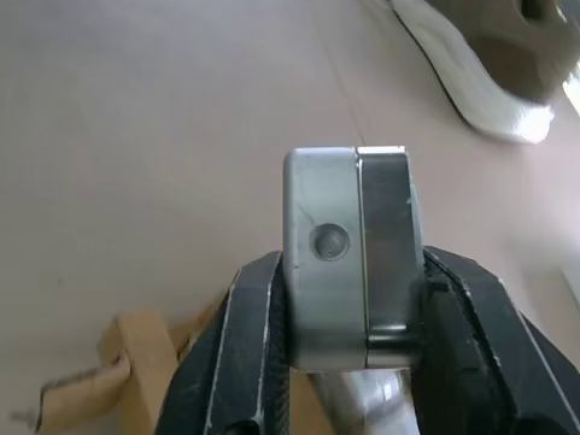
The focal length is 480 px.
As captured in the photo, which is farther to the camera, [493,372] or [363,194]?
[363,194]

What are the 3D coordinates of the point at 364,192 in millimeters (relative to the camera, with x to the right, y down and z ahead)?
(14, -5, 88)

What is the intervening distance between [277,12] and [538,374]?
1.248 feet

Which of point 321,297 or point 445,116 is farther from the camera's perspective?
point 445,116

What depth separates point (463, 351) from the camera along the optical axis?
6.4 cm

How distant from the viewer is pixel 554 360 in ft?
0.200

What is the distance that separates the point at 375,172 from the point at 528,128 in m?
0.359

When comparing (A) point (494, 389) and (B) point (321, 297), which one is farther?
(B) point (321, 297)

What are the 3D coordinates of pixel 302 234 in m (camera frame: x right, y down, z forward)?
(0.002, 0.003, 0.085)

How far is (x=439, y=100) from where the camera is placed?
0.443m

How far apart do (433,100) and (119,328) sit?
1.211ft

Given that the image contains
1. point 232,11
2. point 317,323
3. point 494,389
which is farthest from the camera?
point 232,11

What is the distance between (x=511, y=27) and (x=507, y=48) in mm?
17

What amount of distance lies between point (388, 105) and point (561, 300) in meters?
0.207

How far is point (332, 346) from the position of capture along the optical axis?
0.079 metres

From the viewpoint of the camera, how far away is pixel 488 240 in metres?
0.359

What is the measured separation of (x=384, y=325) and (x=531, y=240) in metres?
0.355

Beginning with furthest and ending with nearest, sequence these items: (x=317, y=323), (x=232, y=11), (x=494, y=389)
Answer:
1. (x=232, y=11)
2. (x=317, y=323)
3. (x=494, y=389)

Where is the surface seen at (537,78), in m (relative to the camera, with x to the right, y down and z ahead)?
(0.197, -0.110, 0.373)

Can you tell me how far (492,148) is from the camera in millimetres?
439

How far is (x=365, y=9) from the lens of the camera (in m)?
0.467

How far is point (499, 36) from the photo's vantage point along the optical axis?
381mm

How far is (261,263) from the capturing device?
0.086m
